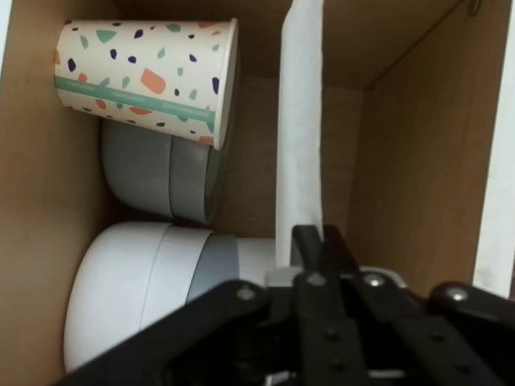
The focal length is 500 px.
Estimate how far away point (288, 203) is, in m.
0.167
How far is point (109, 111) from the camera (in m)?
0.331
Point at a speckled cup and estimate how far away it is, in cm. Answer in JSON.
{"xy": [143, 72], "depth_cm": 31.0}
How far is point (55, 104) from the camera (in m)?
0.331
